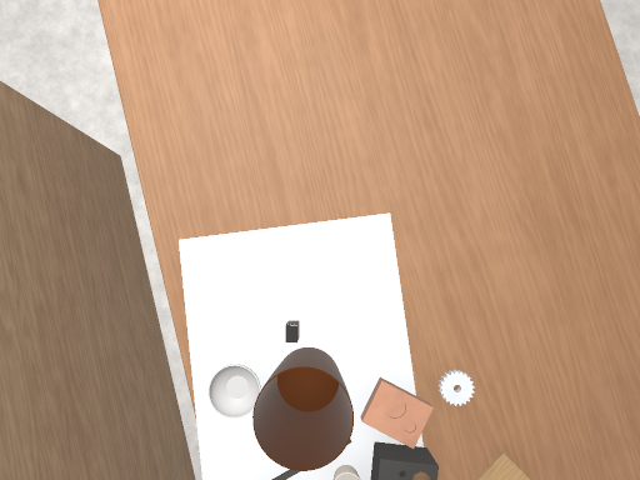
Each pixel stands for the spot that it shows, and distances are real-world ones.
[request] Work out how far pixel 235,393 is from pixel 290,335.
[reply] 15.4 cm.
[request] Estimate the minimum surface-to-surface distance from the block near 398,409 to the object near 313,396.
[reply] 5.1 cm.
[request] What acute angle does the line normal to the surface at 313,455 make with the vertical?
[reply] 89°.
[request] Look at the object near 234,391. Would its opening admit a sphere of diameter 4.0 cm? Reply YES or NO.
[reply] YES.
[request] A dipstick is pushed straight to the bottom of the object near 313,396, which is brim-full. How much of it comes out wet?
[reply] 21.4 cm.
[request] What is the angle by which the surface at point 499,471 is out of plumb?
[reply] 89°.
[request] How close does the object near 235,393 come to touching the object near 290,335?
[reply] 7.6 cm.
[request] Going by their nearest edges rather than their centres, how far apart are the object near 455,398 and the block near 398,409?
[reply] 2.3 cm.
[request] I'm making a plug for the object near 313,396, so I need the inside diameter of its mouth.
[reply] 11.9 cm.
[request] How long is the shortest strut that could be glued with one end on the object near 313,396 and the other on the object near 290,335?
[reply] 1.5 cm.
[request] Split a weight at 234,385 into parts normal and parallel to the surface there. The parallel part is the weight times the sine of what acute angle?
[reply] 1°.
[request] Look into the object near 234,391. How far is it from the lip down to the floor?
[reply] 2.9 cm.
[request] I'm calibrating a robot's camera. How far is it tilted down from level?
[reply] 85°.
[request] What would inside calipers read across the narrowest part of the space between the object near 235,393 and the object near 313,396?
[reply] 2.2 cm.
